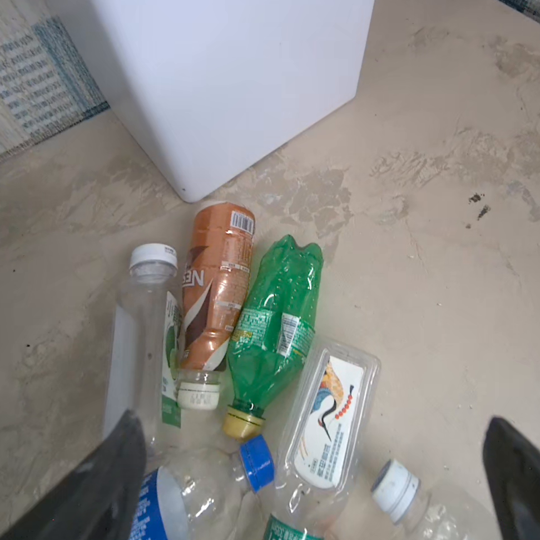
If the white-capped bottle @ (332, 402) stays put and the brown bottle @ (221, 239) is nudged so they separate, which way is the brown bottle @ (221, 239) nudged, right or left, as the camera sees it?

Left

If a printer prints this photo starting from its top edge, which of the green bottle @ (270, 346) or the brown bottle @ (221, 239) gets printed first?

The brown bottle

